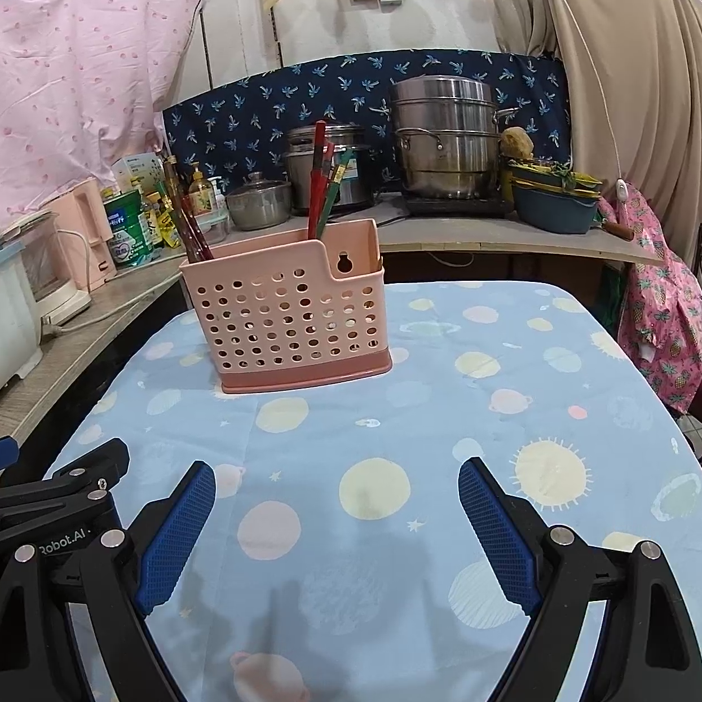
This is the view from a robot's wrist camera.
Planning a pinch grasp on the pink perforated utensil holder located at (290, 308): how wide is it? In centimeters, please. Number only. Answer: 17.9
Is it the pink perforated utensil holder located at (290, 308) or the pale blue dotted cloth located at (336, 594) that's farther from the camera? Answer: pink perforated utensil holder
